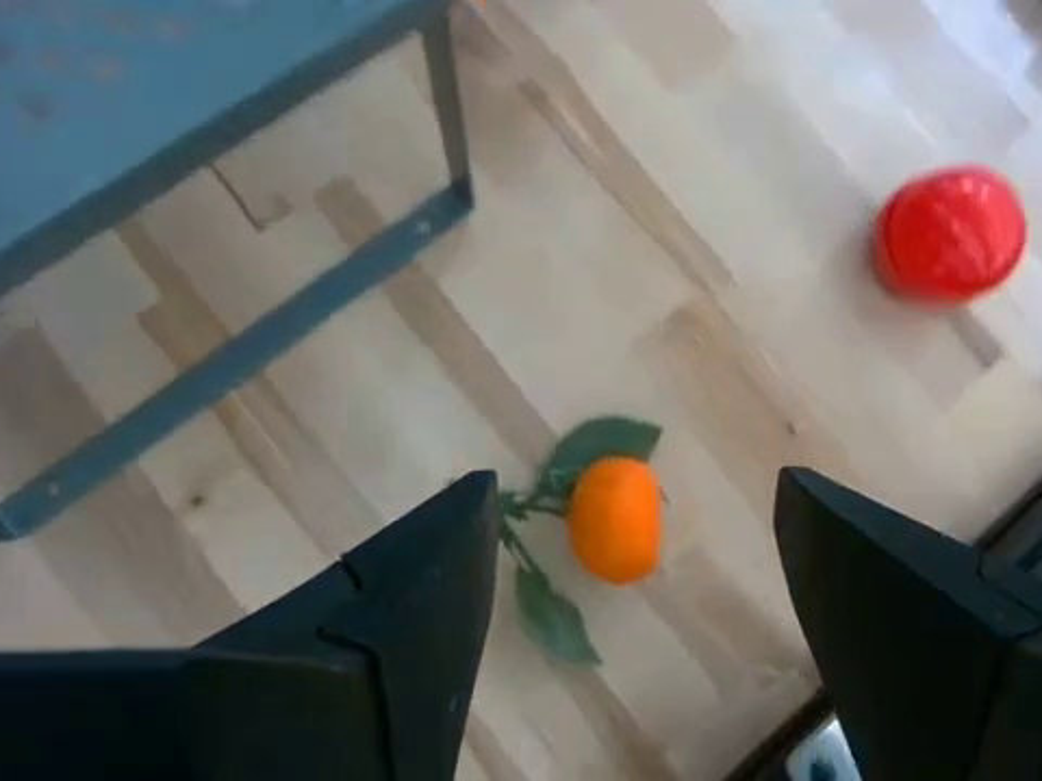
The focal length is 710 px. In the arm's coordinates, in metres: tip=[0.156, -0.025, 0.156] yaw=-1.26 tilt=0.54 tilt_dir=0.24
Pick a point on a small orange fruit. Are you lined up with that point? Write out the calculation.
Small orange fruit: at (617, 510)
Going straight down, the gripper lands at: (600, 509)
Offset right in the picture ≈ 0.005 m
Offset up in the picture ≈ -0.001 m
Picture right, in the arm's axes = (cos(yaw), sin(yaw)) = (cos(-1.26), sin(-1.26)) = (0.306, -0.952)
Picture up, in the arm's axes = (-sin(yaw), cos(yaw)) = (0.952, 0.306)
Move = offset right · picture right + offset up · picture up = 0.005 · (0.306, -0.952) + (-0.001) · (0.952, 0.306) = (0.001, -0.005) m
New position = tip + move = (0.156, -0.025) + (0.001, -0.005) = (0.157, -0.030) m
Length of the move = √(0.001² + (-0.005)²) = 0.005 m
Lined up (within 0.02 m)? 0.005 < 0.02, so yes
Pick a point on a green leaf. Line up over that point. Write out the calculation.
Green leaf: at (554, 625)
Going straight down, the gripper lands at: (600, 509)
Offset right in the picture ≈ -0.016 m
Offset up in the picture ≈ -0.043 m
Picture right, in the arm's axes = (cos(yaw), sin(yaw)) = (cos(-1.26), sin(-1.26)) = (0.306, -0.952)
Picture up, in the arm's axes = (-sin(yaw), cos(yaw)) = (0.952, 0.306)
Move = offset right · picture right + offset up · picture up = -0.016 · (0.306, -0.952) + (-0.043) · (0.952, 0.306) = (-0.046, 0.002) m
New position = tip + move = (0.156, -0.025) + (-0.046, 0.002) = (0.110, -0.023) m
Length of the move = √((-0.046)² + 0.002²) = 0.046 m
Lined up to begin with (within 0.02 m)? 0.046 ≥ 0.02, so no
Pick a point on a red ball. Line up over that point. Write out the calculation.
Red ball: at (949, 228)
Going straight down, the gripper lands at: (600, 509)
Offset right in the picture ≈ 0.134 m
Offset up in the picture ≈ 0.107 m
Picture right, in the arm's axes = (cos(yaw), sin(yaw)) = (cos(-1.26), sin(-1.26)) = (0.306, -0.952)
Picture up, in the arm's axes = (-sin(yaw), cos(yaw)) = (0.952, 0.306)
Move = offset right · picture right + offset up · picture up = 0.134 · (0.306, -0.952) + 0.107 · (0.952, 0.306) = (0.143, -0.095) m
New position = tip + move = (0.156, -0.025) + (0.143, -0.095) = (0.299, -0.120) m
Length of the move = √(0.143² + (-0.095)²) = 0.172 m
Lined up to begin with (within 0.02 m)? 0.172 ≥ 0.02, so no
